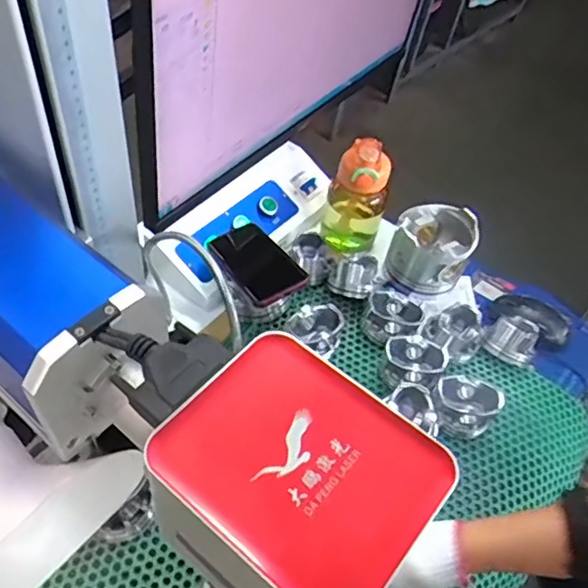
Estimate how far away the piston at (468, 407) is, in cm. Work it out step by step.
Endpoints: (433, 402), (505, 402)
Actual size ~ 8.7 cm
Size in pixels = 505 - 433 = 72 px
Focal length ~ 570 px
Distance from the camera = focal length * actual size / size in pixels = 570 * 8.7 / 72 = 68.9 cm
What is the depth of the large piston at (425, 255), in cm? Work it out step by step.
Endpoints: (388, 248), (476, 247)
Actual size ~ 12.9 cm
Size in pixels = sqrt((476 - 388)**2 + (248 - 247)**2) = 88 px
Distance from the camera = focal length * actual size / size in pixels = 570 * 12.9 / 88 = 83.6 cm
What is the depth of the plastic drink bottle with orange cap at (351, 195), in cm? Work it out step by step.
Endpoints: (371, 137), (342, 254)
Actual size ~ 18.2 cm
Size in pixels = sqrt((371 - 342)**2 + (254 - 137)**2) = 121 px
Distance from the camera = focal length * actual size / size in pixels = 570 * 18.2 / 121 = 85.7 cm
